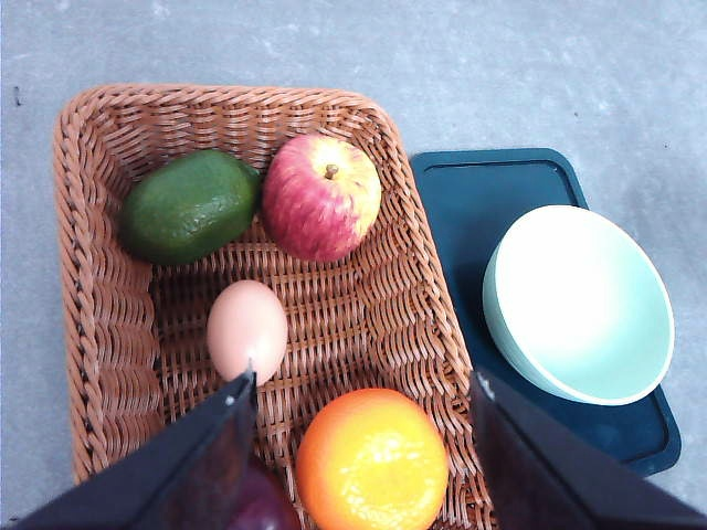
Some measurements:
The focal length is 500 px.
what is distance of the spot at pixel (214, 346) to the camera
10.6 inches

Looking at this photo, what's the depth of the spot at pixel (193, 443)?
3.6 inches

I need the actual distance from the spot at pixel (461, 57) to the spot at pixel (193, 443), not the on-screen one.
18.3 inches

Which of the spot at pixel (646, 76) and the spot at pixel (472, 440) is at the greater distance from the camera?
the spot at pixel (646, 76)

